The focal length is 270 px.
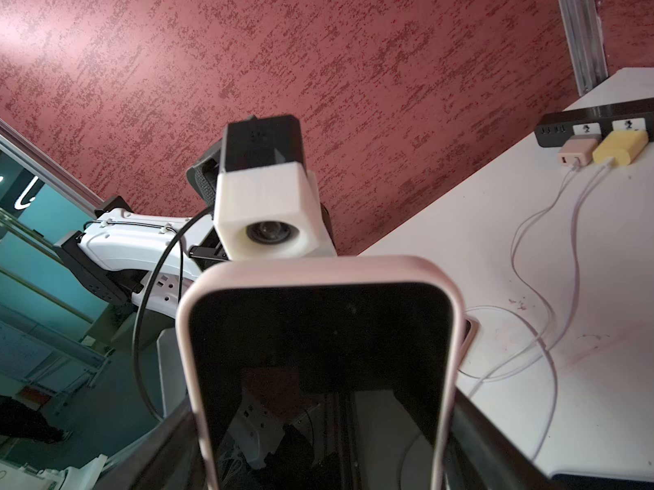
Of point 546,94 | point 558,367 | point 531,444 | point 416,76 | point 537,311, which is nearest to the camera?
point 531,444

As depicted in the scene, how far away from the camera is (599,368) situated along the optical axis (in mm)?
295

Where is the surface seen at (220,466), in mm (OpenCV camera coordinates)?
(-33, 63, 84)

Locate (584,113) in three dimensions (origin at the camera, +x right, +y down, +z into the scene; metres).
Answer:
(0.420, -0.201, 0.456)

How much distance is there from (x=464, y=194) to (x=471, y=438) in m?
0.592

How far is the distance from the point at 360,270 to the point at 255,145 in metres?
0.061

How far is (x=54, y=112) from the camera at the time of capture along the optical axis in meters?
0.542

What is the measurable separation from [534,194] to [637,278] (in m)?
0.195

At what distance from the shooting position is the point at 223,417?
83mm

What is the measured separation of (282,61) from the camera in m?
0.531

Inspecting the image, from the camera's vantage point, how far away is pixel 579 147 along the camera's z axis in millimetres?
448

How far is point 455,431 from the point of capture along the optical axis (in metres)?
0.085

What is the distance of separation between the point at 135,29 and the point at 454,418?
0.698 meters

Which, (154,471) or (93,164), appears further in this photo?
(93,164)

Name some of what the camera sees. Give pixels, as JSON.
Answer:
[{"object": "phone", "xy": [319, 360]}]

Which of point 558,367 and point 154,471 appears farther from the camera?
point 558,367

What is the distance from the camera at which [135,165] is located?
609 mm

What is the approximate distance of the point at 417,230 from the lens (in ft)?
2.004
